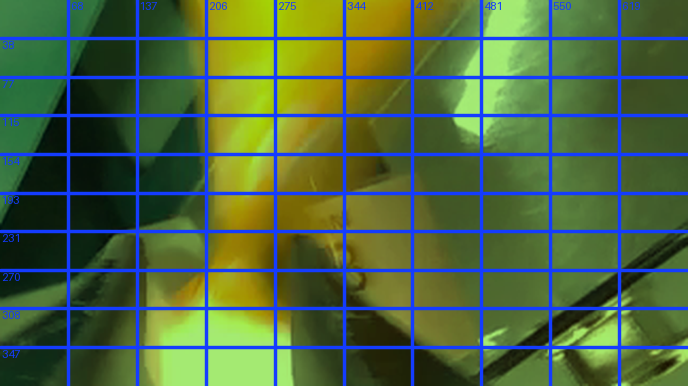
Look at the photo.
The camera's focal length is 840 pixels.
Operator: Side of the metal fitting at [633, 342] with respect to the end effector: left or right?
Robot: right
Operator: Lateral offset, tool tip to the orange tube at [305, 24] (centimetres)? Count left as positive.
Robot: -1.4
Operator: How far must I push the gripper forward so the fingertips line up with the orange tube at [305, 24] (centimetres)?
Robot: 1.7
